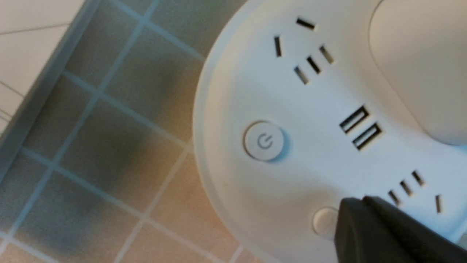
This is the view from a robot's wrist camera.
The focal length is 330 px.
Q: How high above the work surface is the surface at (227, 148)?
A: 2.9 cm
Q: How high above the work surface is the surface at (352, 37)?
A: 3.0 cm
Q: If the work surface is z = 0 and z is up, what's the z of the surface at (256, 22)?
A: 2.8 cm
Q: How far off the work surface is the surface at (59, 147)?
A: 0.0 cm
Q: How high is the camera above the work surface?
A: 15.5 cm
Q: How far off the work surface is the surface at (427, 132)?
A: 3.2 cm
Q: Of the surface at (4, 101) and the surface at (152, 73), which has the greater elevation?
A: The surface at (4, 101)
